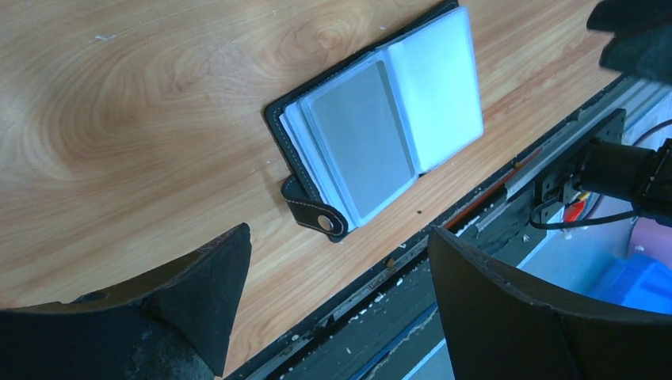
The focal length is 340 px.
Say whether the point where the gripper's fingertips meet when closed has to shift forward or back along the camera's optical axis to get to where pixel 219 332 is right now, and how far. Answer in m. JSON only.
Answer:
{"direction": "back", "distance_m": 0.040}

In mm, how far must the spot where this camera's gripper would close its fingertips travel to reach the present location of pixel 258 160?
69

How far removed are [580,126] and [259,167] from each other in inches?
15.85

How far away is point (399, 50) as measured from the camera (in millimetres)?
205

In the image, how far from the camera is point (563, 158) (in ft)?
1.284

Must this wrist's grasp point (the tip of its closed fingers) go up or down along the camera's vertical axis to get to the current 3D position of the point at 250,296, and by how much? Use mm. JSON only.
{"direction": "down", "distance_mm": 47}

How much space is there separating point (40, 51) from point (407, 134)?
0.613 ft

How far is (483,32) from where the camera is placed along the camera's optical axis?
0.258 m

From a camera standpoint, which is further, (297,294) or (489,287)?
(297,294)

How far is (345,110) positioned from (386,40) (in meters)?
0.052

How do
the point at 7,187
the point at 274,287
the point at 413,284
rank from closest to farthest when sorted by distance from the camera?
the point at 7,187 → the point at 274,287 → the point at 413,284

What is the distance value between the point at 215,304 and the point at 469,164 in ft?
0.830

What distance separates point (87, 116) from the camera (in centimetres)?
14.0

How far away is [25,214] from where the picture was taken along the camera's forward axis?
13.8 cm

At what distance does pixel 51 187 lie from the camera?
0.140m

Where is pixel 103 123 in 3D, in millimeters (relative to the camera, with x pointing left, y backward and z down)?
(101, -143, -30)

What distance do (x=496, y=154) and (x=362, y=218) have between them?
168 mm

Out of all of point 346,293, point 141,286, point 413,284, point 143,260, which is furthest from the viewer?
point 413,284

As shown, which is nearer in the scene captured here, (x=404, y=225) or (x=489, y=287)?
(x=489, y=287)

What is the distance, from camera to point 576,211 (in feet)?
1.554

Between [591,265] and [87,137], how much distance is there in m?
0.725

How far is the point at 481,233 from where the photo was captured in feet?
1.141

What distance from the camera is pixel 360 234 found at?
25.1 centimetres

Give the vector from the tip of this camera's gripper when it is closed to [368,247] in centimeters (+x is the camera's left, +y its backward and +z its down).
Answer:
(-2.1, -11.0, 2.3)

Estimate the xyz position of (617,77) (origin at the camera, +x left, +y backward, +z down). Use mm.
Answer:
(-342, -420, -145)

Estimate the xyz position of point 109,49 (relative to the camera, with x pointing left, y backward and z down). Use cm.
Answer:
(9.4, -13.7, -5.8)

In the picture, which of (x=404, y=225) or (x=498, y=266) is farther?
(x=404, y=225)
